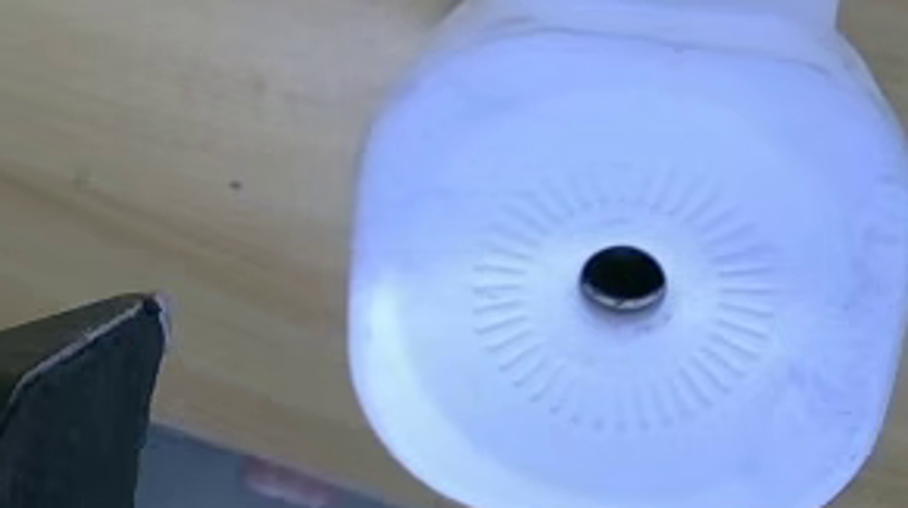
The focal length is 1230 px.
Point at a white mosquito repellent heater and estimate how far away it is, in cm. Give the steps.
Pixel: (628, 269)
Opposite edges: (417, 66), (889, 113)
Apparent size = √((889 − 417)² + (113 − 66)²) = 474 px
Real size ≈ 4.3 cm
Distance from the camera = focal length × real size ÷ apparent size = 1230 × 4.3 ÷ 474 = 11.2 cm
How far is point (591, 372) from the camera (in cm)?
11.6
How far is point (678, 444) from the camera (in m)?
0.117
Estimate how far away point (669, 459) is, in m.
0.117
